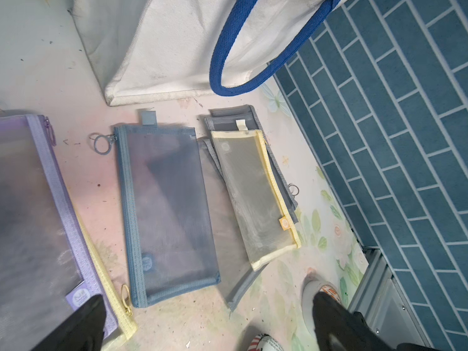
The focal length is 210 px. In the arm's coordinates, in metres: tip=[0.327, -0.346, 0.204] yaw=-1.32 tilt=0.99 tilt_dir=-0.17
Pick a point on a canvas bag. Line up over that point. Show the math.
Canvas bag: pixel (150, 21)
Spot straight below the gripper: (121, 280)
Error right in the picture: about -0.033 m (measured parallel to the ground, though from here the point appears right of the landing spot)
Error up in the picture: about 0.229 m
Picture right, in the arm's axes = (cos(yaw), sin(yaw)) = (cos(-1.32), sin(-1.32)) = (0.248, -0.969)
Picture up, in the arm's axes = (-sin(yaw), cos(yaw)) = (0.969, 0.248)
Move = error right * picture right + error up * picture up = -0.033 * (0.248, -0.969) + 0.229 * (0.969, 0.248) = (0.214, 0.089) m
New position = tip + move = (0.327, -0.346) + (0.214, 0.089) = (0.541, -0.257) m
Distance to move = sqrt(0.214^2 + 0.089^2) = 0.232 m
Lined up to begin with (within 0.02 m)? 0.232 >= 0.02, so no
